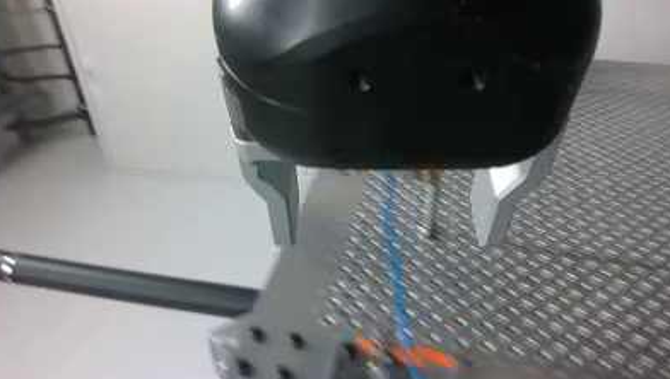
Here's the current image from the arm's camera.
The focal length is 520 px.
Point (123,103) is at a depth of 177 centimetres.
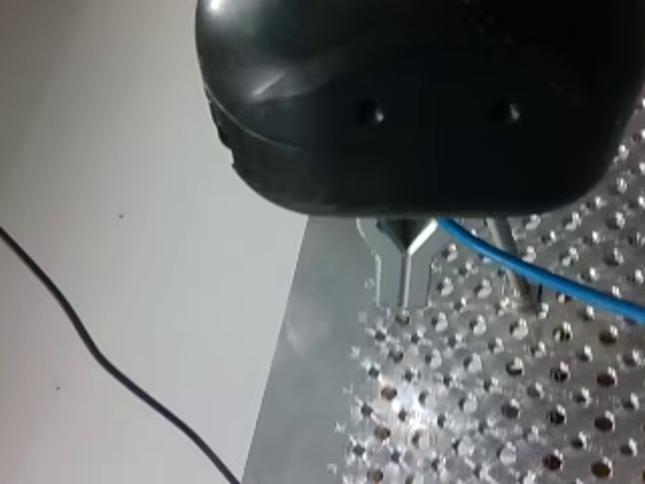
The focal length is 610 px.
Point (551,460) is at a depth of 27 centimetres.
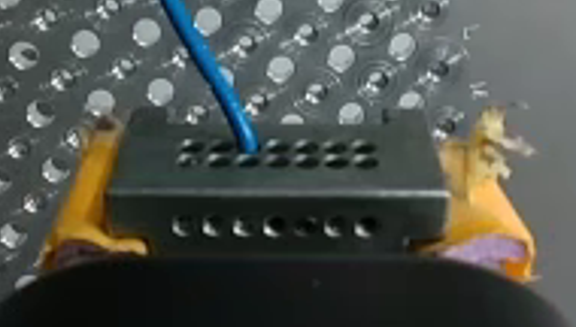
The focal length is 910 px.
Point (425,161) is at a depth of 12 centimetres.
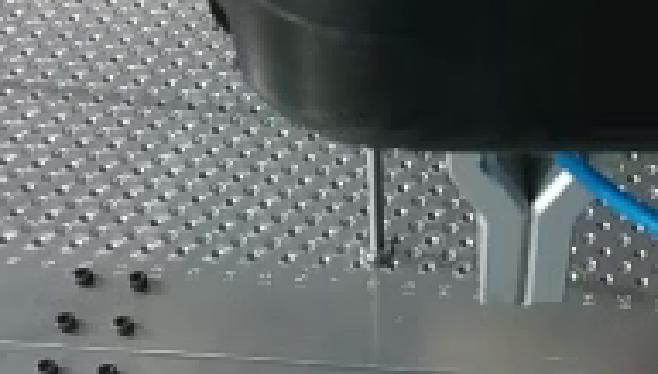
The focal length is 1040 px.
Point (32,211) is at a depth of 63 centimetres.
